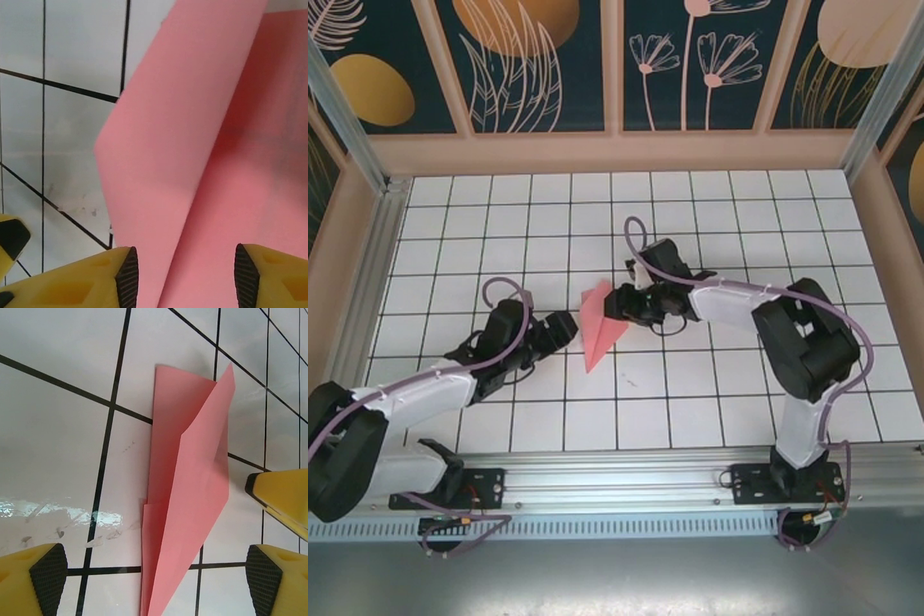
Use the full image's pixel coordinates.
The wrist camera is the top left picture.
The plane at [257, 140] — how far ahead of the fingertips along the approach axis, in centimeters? 4.1 cm.
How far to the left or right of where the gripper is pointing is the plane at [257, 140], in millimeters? 29 mm to the right.
